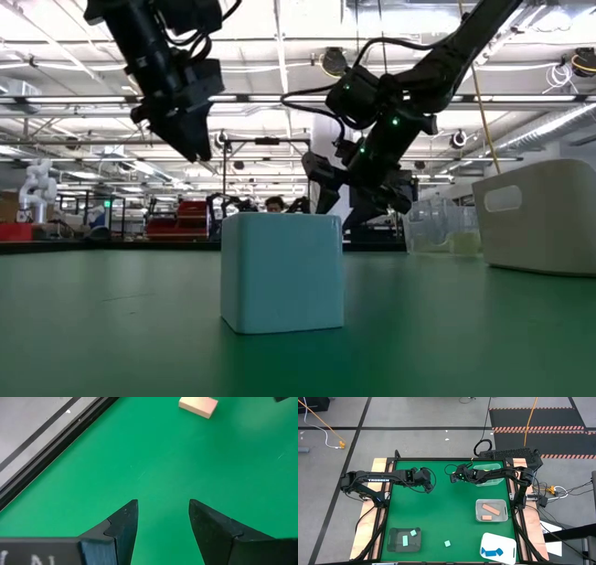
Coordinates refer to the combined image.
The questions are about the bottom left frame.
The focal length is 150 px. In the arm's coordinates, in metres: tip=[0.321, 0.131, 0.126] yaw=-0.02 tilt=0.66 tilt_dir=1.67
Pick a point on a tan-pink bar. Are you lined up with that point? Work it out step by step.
Tan-pink bar: pixel (198, 406)
Going straight down, the gripper lands at: (165, 520)
Gap right in the picture: about 0.065 m
Gap up in the picture: about 0.190 m
Picture right, in the arm's axes = (cos(yaw), sin(yaw)) = (cos(-0.02), sin(-0.02)) = (1.000, -0.020)
Picture up, in the arm's axes = (-sin(yaw), cos(yaw)) = (0.020, 1.000)
Move = gap right * picture right + gap up * picture up = 0.065 * (1.000, -0.020) + 0.190 * (0.020, 1.000) = (0.069, 0.189) m
Goal = tip + move = (0.321, 0.131) + (0.069, 0.189) = (0.390, 0.320) m
Length of the move = sqrt(0.069^2 + 0.189^2) = 0.201 m
Lined up (within 0.02 m)? 0.201 >= 0.02, so no
